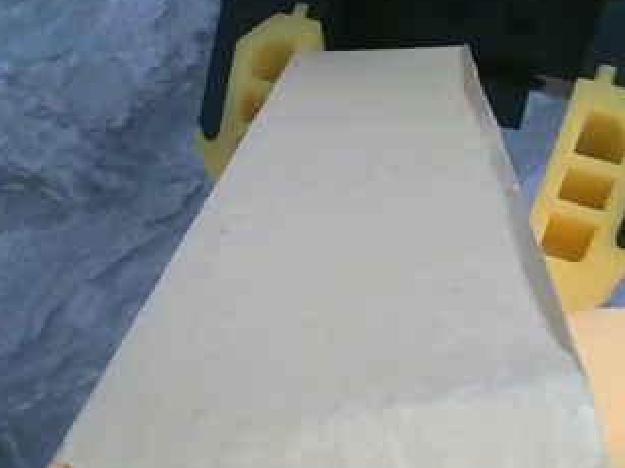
What's the camera depth reading for point (x=200, y=80)?
Answer: 0.472 meters
Point (x=467, y=314) and point (x=457, y=119): which one is nearer to the camera?
Answer: Point (x=467, y=314)
Is it the case that point (x=611, y=66) lies farther from the camera than point (x=1, y=322)?
Answer: No
Depth estimate for point (x=208, y=367), please.
Answer: 0.062 meters
Depth reading at point (x=13, y=147)?
Answer: 0.419 meters
